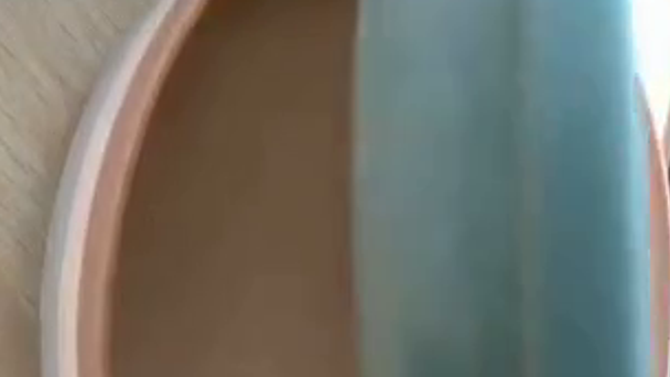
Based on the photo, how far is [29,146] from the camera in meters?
0.124

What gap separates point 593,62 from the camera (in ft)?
0.180

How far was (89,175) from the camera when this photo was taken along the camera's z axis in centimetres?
12.5

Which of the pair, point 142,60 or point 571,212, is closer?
point 571,212

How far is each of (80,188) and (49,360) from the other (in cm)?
2.9

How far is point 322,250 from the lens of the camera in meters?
0.163

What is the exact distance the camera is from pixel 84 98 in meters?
0.131

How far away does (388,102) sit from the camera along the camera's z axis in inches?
2.43

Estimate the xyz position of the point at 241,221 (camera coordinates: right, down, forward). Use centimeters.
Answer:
(-1.9, 0.7, 15.2)

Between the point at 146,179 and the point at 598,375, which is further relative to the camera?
the point at 146,179

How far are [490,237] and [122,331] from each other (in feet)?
0.306

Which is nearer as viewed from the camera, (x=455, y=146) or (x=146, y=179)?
(x=455, y=146)

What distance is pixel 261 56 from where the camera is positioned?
15.4 cm

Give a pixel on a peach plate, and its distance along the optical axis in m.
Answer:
[208, 259], 0.146 m

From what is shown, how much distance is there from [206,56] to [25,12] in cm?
3.2

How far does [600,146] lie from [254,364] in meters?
0.112

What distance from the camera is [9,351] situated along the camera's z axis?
0.119 metres

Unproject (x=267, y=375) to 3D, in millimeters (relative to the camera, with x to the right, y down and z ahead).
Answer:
(-14, 40, 153)
